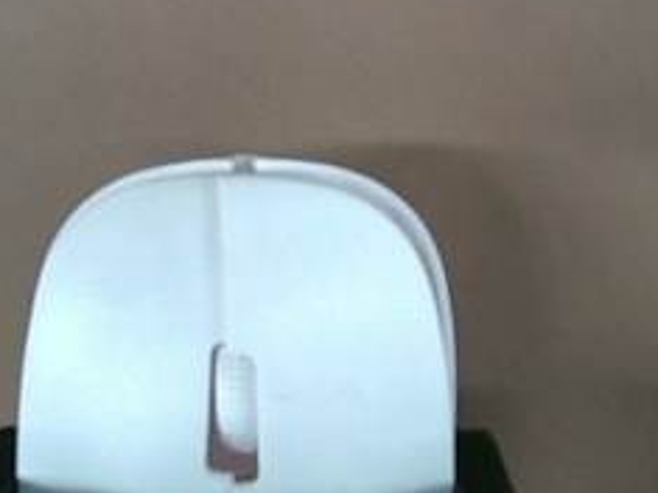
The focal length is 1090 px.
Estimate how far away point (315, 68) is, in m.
0.169
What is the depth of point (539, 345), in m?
0.172
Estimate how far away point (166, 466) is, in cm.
13.1
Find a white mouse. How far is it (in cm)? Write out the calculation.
Position in the image: (242, 379)
Endpoints: (18, 463), (452, 463)
Apparent size = 452 − 18 = 434 px
True size ≈ 5.3 cm
Distance from the camera = focal length × true size ÷ apparent size = 1090 × 5.3 ÷ 434 = 13.3 cm
